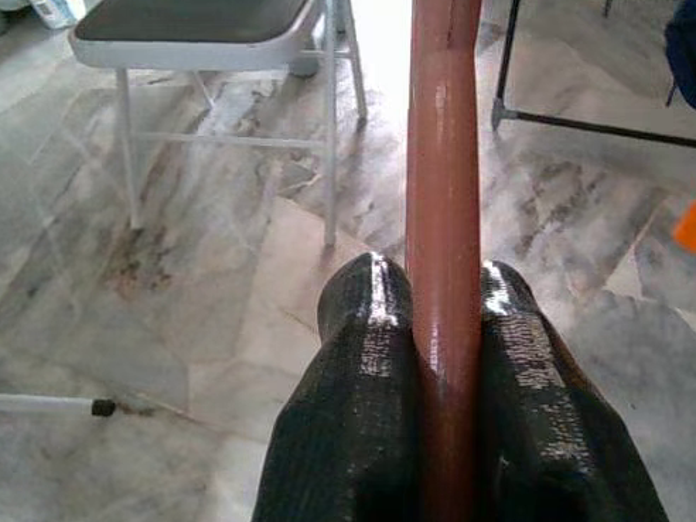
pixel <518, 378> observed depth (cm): 6.4
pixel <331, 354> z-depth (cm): 6.9
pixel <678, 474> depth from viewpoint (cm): 74.1
